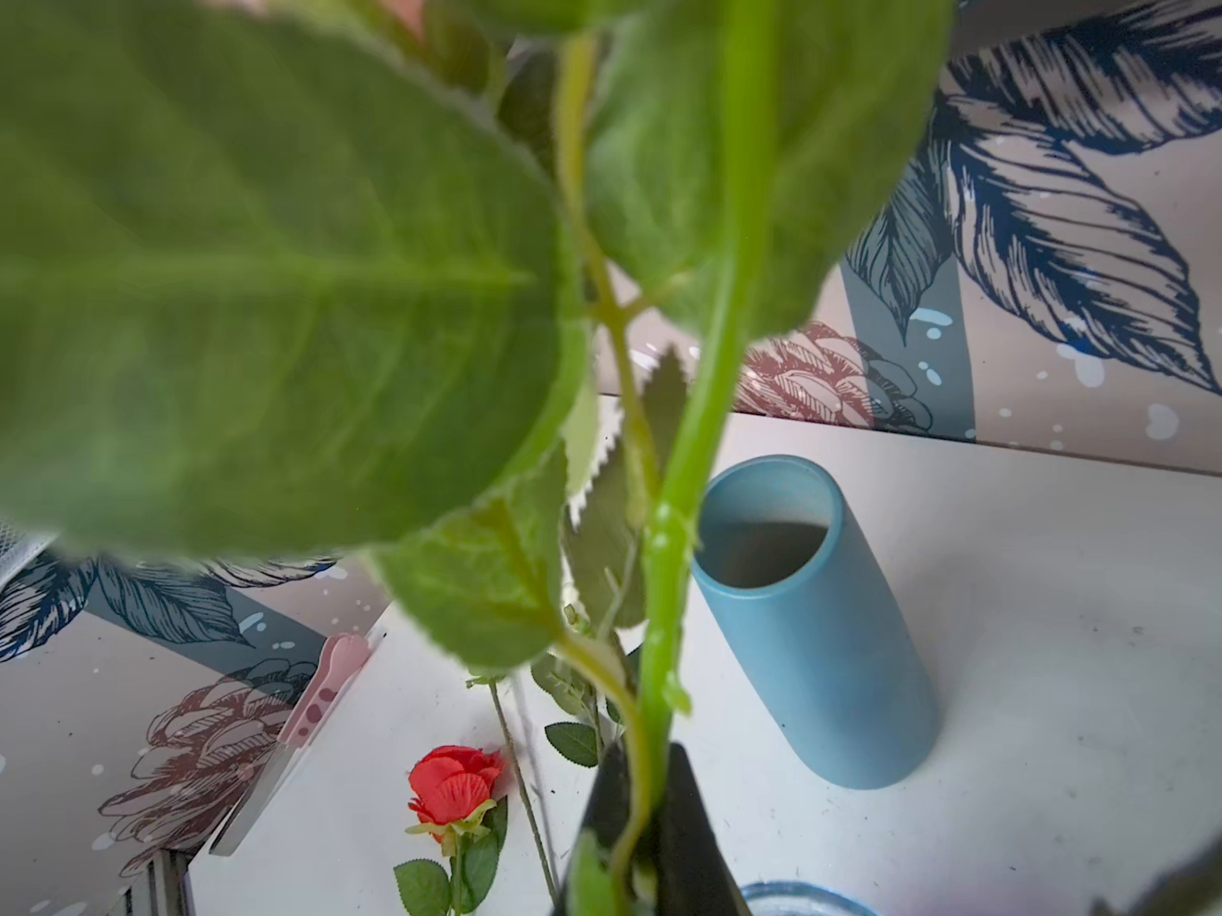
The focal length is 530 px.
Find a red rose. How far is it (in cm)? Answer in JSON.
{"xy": [455, 775], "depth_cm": 43.8}
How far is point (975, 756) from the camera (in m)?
0.319
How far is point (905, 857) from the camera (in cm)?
30.7
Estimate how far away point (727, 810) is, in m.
0.367
